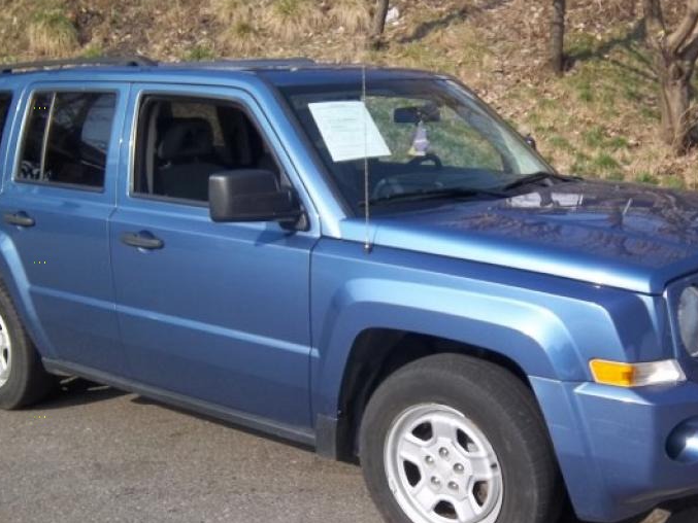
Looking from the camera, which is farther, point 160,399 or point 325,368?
point 160,399

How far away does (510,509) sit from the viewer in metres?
3.89

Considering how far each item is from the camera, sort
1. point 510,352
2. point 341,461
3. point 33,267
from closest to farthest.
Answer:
1. point 510,352
2. point 341,461
3. point 33,267

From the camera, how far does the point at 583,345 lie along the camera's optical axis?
143 inches

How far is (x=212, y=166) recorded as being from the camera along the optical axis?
507cm

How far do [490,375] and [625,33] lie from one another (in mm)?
12233

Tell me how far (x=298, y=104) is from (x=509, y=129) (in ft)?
4.58

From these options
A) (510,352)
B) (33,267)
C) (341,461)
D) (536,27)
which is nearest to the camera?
(510,352)

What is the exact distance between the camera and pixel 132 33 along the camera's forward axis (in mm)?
16746

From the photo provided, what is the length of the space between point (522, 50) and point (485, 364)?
11701 mm

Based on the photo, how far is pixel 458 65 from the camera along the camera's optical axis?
49.0 feet

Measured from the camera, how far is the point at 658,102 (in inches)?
546

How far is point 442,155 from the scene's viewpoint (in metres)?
4.97

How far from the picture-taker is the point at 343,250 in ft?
14.1

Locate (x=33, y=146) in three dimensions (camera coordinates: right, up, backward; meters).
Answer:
(-1.63, 0.59, -5.77)

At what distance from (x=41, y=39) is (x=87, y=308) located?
1208cm

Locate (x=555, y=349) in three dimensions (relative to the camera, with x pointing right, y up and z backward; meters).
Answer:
(0.68, -0.29, -3.67)

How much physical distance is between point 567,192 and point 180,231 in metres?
1.71

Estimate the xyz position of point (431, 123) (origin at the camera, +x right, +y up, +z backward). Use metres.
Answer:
(0.38, 0.64, -5.11)

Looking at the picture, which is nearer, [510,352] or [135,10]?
[510,352]

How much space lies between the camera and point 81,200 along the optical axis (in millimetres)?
5328

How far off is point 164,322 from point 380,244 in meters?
1.24

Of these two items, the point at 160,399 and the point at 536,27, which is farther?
the point at 536,27
